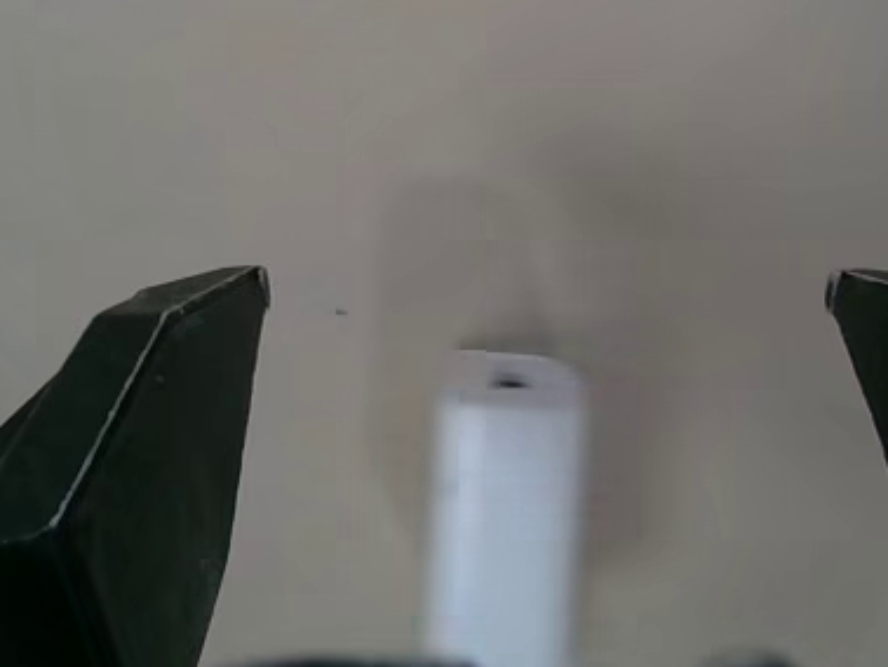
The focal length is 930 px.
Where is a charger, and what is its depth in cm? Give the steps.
Position in the image: (503, 531)
Edge pixels: (428, 536), (578, 547)
Size in the image = √((578 − 428)² + (547 − 536)²) = 150 px
Real size ≈ 2.4 cm
Depth = focal length × real size / size in the image = 930 × 2.4 / 150 = 14.9 cm
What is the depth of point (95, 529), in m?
0.061
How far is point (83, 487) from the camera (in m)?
0.061
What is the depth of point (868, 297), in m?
0.096
